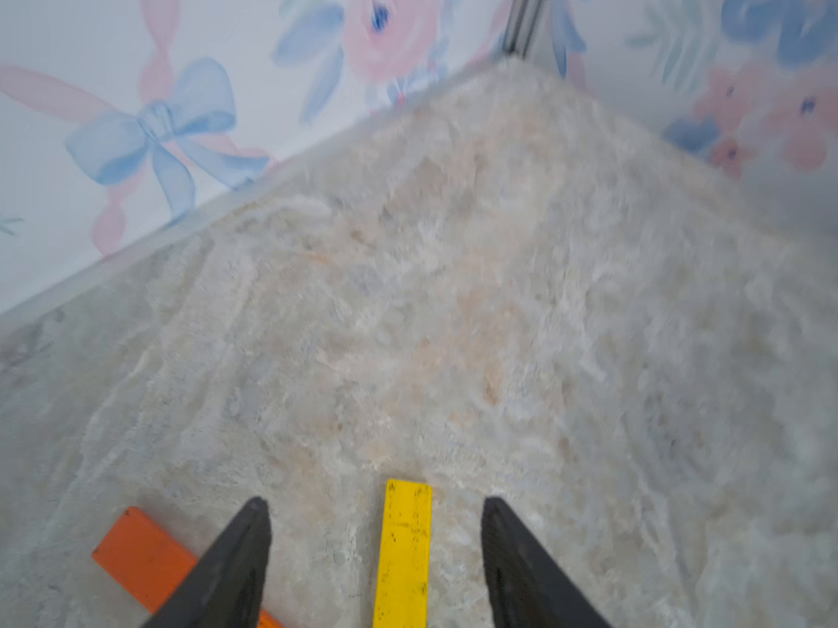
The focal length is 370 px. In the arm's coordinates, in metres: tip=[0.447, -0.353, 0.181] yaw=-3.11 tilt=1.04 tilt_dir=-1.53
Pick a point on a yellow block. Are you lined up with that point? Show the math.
Yellow block: at (403, 550)
Where the gripper would land, going straight down: (380, 538)
Offset right in the picture ≈ 0.013 m
Offset up in the picture ≈ -0.005 m
Picture right, in the arm's axes = (cos(yaw), sin(yaw)) = (cos(-3.11), sin(-3.11)) = (-1.000, -0.032)
Picture up, in the arm's axes = (-sin(yaw), cos(yaw)) = (0.032, -1.000)
Move = offset right · picture right + offset up · picture up = 0.013 · (-1.000, -0.032) + (-0.005) · (0.032, -1.000) = (-0.013, 0.005) m
New position = tip + move = (0.447, -0.353) + (-0.013, 0.005) = (0.434, -0.348) m
Distance to move = √((-0.013)² + 0.005²) = 0.014 m
Lined up (within 0.02 m)? 0.014 < 0.02, so yes
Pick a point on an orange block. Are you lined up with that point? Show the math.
Orange block: at (140, 557)
Where the gripper would land, going straight down: (380, 538)
Offset right in the picture ≈ -0.141 m
Offset up in the picture ≈ -0.009 m
Picture right, in the arm's axes = (cos(yaw), sin(yaw)) = (cos(-3.11), sin(-3.11)) = (-1.000, -0.032)
Picture up, in the arm's axes = (-sin(yaw), cos(yaw)) = (0.032, -1.000)
Move = offset right · picture right + offset up · picture up = -0.141 · (-1.000, -0.032) + (-0.009) · (0.032, -1.000) = (0.141, 0.014) m
New position = tip + move = (0.447, -0.353) + (0.141, 0.014) = (0.588, -0.339) m
Distance to move = √(0.141² + 0.014²) = 0.142 m
Lined up (within 0.02 m)? 0.142 ≥ 0.02, so no
